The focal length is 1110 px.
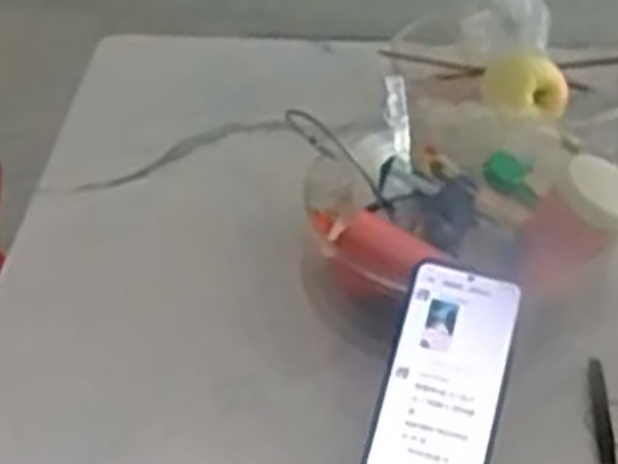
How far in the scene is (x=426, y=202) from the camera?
0.856m

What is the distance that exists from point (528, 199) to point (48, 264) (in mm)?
385

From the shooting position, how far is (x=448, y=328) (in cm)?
73.1

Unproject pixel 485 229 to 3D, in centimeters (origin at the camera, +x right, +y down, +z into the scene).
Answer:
(13.5, -0.2, 84.7)

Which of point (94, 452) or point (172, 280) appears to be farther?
point (172, 280)

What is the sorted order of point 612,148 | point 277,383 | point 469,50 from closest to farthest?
point 277,383, point 612,148, point 469,50

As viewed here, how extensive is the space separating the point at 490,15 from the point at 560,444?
0.509 meters

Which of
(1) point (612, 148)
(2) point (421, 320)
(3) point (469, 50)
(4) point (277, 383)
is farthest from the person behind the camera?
(3) point (469, 50)

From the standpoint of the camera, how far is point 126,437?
2.526ft

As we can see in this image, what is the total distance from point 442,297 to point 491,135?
274 mm

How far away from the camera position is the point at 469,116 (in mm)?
992

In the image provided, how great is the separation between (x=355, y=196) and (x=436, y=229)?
84mm

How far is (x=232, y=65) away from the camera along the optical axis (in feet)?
3.845

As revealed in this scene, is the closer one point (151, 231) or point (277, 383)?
point (277, 383)

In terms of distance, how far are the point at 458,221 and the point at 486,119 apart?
0.165m

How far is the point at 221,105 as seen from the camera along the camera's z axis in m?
1.140

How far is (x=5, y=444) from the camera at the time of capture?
2.493 ft

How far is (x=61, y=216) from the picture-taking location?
3.035 feet

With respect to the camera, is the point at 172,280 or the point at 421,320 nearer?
the point at 421,320

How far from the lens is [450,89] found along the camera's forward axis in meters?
1.055

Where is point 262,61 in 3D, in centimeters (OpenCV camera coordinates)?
(-4.8, -17.9, 117.3)

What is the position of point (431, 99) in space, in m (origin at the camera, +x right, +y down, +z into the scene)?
(0.112, -0.121, 1.009)

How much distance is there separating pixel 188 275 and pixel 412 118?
0.245m
